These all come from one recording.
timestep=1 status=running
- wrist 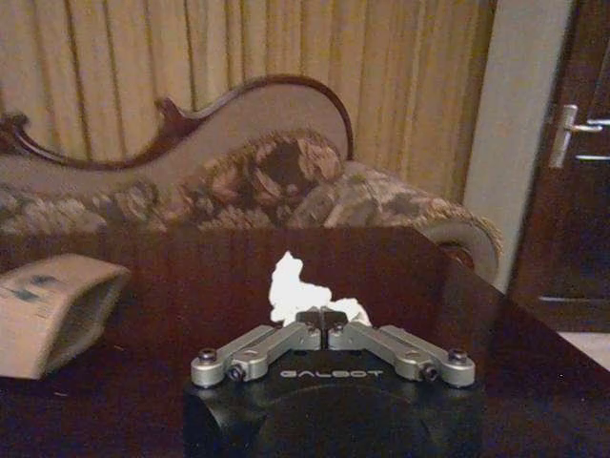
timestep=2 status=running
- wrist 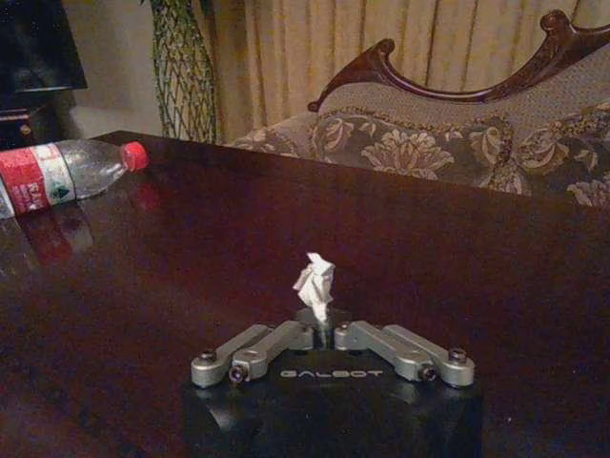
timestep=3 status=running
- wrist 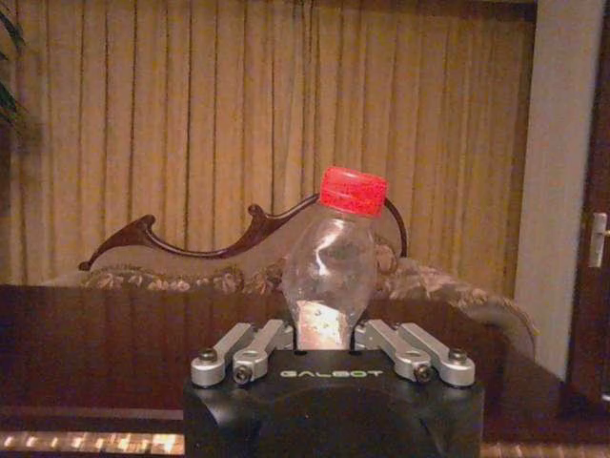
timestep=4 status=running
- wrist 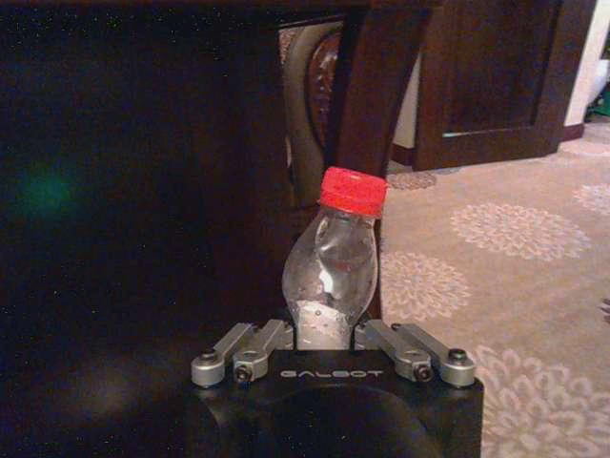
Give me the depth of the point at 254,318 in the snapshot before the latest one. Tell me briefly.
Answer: Maybe 0.64m.
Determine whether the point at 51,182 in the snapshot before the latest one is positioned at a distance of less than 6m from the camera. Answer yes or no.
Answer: Yes.
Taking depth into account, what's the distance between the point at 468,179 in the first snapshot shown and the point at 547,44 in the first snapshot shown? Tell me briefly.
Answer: The distance is about 0.73m.
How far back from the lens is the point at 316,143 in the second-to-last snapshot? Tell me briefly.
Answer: 2.45m, roughly.
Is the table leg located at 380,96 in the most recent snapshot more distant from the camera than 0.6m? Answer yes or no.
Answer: No.
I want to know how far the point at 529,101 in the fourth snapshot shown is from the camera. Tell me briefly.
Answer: I'd estimate 1.88m.
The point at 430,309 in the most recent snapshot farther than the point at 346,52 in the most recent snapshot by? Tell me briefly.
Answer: The point at 430,309 in the most recent snapshot is farther by 0.63m.
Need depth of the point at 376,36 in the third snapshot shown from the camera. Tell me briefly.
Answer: It's about 2.43m away.
